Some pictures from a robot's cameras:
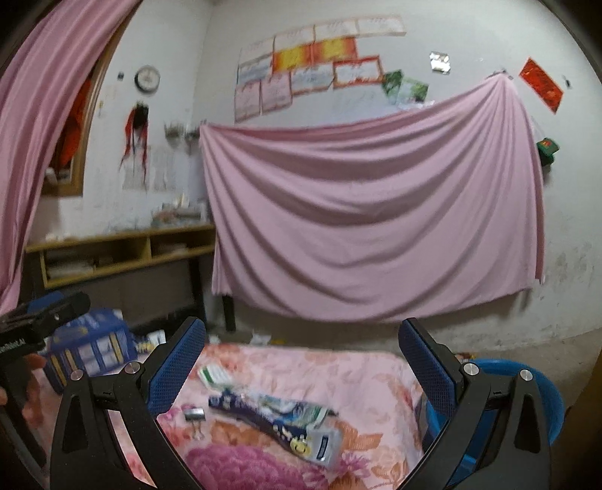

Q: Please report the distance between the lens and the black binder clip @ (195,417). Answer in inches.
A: 8.0 inches.
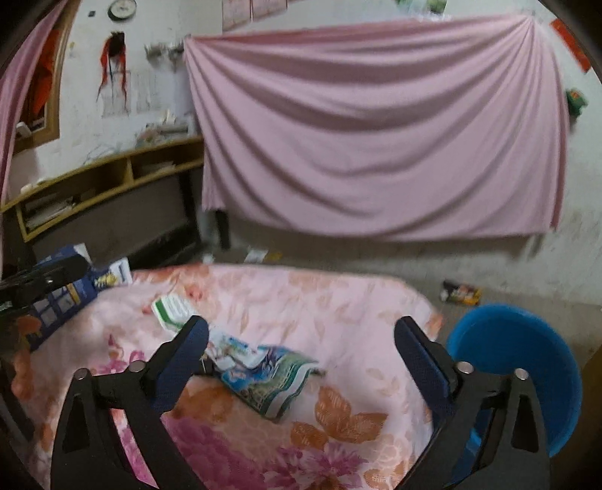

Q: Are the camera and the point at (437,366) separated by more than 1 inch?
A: Yes.
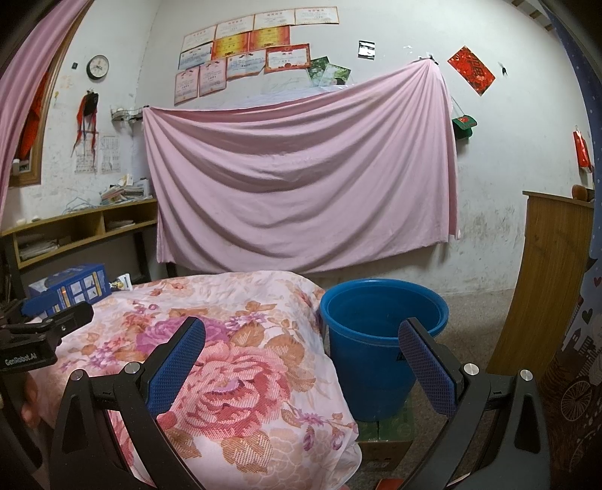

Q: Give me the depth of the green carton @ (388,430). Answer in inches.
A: 15.2 inches.
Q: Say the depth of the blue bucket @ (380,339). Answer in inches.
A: 12.6 inches.
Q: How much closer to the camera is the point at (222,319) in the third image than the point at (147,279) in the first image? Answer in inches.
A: 34.2 inches.
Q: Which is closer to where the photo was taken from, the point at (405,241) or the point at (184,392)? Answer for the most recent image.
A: The point at (184,392).
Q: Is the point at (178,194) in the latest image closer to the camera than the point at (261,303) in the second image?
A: No.
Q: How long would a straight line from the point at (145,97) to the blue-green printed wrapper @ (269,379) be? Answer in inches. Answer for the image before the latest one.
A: 60.0 inches.
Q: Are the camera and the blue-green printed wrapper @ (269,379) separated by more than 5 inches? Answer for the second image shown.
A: Yes.
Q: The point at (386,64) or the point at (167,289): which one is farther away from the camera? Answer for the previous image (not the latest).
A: The point at (386,64).
